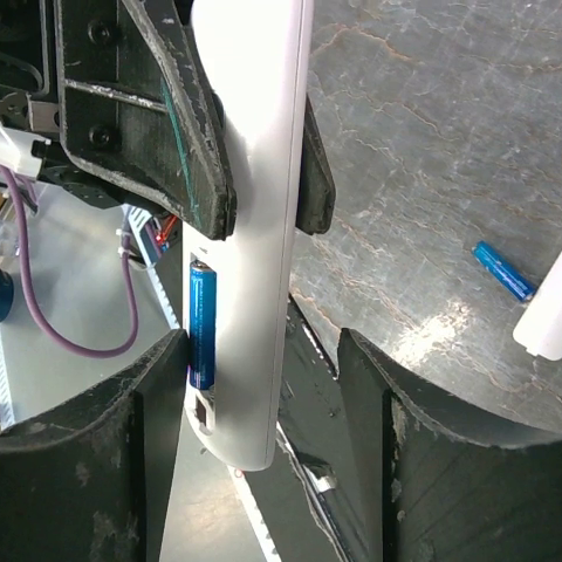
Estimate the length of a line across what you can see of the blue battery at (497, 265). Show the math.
Actual span ≈ 4.2 cm
Edges: (476, 246), (529, 296)
Span in pixels = √((529 - 476)² + (296 - 246)²) = 73 px
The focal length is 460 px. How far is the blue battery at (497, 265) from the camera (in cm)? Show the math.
Depth = focal length × actual span / span in pixels = 460 × 4.2 / 73 = 26.5 cm
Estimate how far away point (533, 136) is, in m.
0.272
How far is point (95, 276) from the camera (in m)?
0.565
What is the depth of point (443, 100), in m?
0.312
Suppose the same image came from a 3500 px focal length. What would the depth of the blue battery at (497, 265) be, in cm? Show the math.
Depth = focal length × actual span / span in pixels = 3500 × 4.2 / 73 = 201.4 cm
